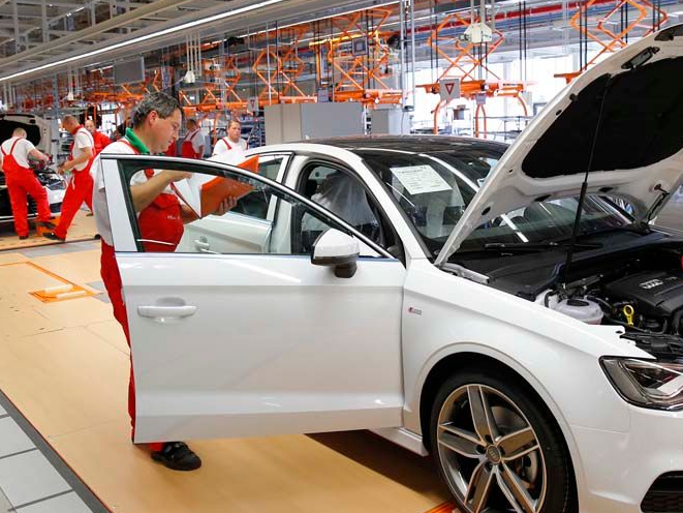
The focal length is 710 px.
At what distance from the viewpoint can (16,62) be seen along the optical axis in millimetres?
15697

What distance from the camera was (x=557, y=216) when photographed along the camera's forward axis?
10.5ft

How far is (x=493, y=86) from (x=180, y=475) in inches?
417

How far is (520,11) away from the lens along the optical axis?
14073 mm

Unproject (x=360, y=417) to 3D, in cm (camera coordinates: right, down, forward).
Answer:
(8, 62, 278)

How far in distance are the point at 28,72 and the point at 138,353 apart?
17680mm

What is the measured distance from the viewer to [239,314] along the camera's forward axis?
278 cm

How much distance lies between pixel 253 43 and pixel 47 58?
5.35 metres

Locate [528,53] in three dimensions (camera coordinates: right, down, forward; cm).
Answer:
(588, -639, 2169)

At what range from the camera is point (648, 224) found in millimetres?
3414

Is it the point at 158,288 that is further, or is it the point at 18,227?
the point at 18,227

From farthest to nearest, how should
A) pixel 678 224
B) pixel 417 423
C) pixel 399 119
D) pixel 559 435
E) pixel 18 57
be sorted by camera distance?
pixel 18 57 > pixel 399 119 > pixel 678 224 > pixel 417 423 > pixel 559 435

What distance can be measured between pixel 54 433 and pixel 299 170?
70.9 inches

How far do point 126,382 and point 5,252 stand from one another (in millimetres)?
5401

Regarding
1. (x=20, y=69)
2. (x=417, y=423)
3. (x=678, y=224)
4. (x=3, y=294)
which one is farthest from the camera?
(x=20, y=69)

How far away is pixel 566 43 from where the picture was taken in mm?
15571

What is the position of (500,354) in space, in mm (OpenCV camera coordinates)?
(522, 319, 2308)

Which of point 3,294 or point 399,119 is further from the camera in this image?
point 399,119

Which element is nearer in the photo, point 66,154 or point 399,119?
point 399,119

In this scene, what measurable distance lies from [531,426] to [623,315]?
526 millimetres

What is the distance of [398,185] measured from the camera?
9.76ft

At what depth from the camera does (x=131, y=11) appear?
9984mm

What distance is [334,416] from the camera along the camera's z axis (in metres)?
2.79
